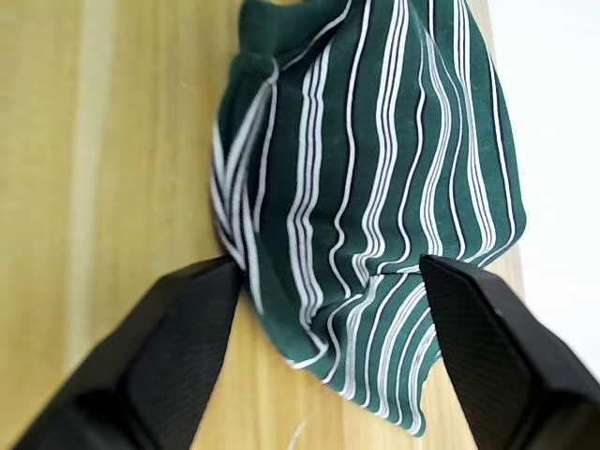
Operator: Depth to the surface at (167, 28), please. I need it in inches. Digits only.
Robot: 3.8
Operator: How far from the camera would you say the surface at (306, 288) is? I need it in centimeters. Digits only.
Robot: 12.3
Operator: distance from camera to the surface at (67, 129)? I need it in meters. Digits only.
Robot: 0.087
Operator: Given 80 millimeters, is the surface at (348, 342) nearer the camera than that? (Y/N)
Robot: N
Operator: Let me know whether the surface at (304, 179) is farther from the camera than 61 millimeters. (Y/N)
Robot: Y
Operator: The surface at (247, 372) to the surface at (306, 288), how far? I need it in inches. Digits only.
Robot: 1.6
